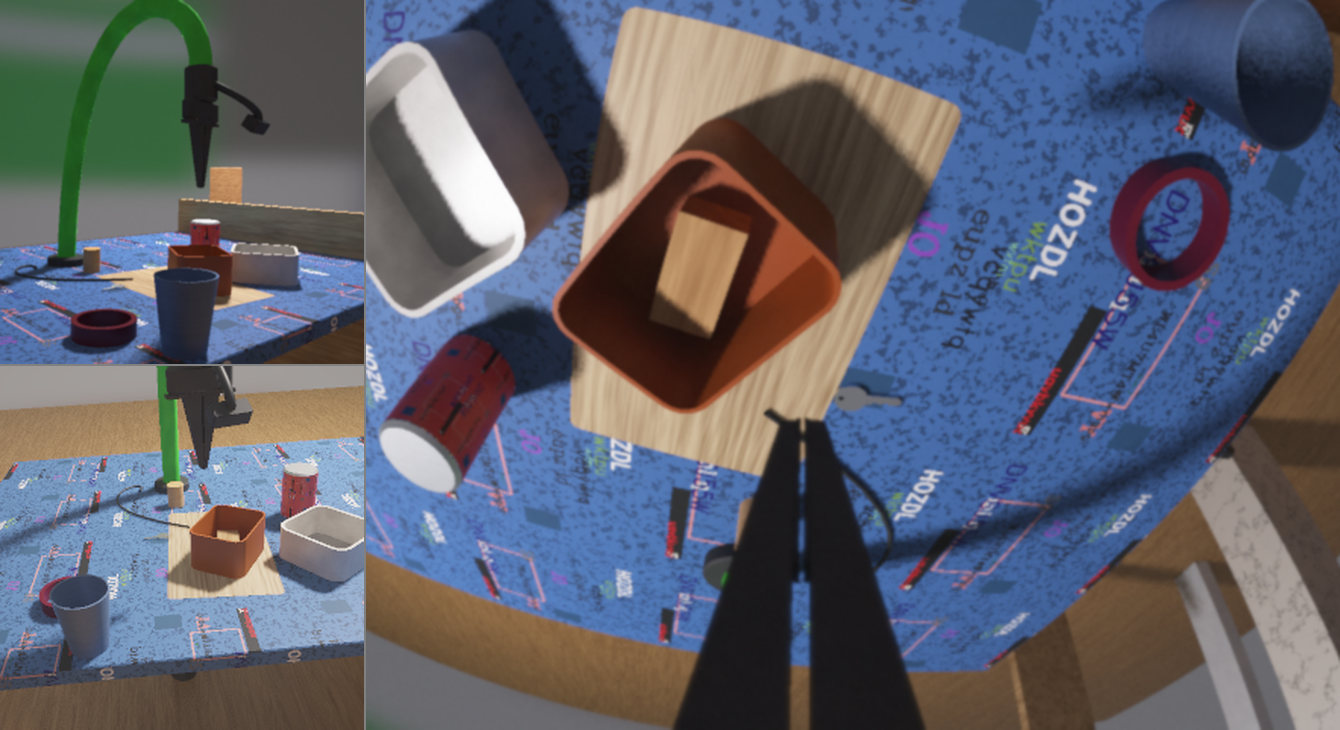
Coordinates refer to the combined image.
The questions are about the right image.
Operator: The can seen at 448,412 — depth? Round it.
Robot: 31 cm.
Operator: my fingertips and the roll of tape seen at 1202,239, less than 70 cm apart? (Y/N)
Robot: Y.
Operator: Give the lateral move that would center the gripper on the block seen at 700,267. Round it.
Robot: 6 cm to the left.
